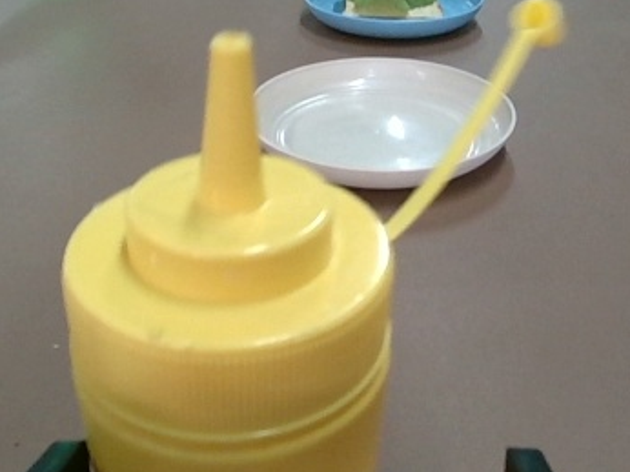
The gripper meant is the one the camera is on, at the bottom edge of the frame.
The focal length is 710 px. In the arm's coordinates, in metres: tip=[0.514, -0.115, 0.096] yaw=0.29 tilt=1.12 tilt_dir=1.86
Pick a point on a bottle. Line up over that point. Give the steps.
Bottle: pixel (228, 367)
Where the gripper would land: (303, 461)
Offset right in the image ≈ -0.007 m
Offset up in the image ≈ -0.028 m, after correcting for the viewing angle (in raw pixels, the point is above the landing spot)
Image right, in the arm's axes = (cos(yaw), sin(yaw)) = (cos(0.29), sin(0.29)) = (0.958, 0.286)
Image up, in the arm's axes = (-sin(yaw), cos(yaw)) = (-0.286, 0.958)
Move = offset right · image right + offset up · image up = -0.007 · (0.958, 0.286) + (-0.028) · (-0.286, 0.958) = (0.001, -0.029) m
Goal = tip + move = (0.514, -0.115) + (0.001, -0.029) = (0.515, -0.144) m
Length of the move = √(0.001² + (-0.029)²) = 0.029 m
Lined up to begin with (within 0.02 m)? 0.029 ≥ 0.02, so no
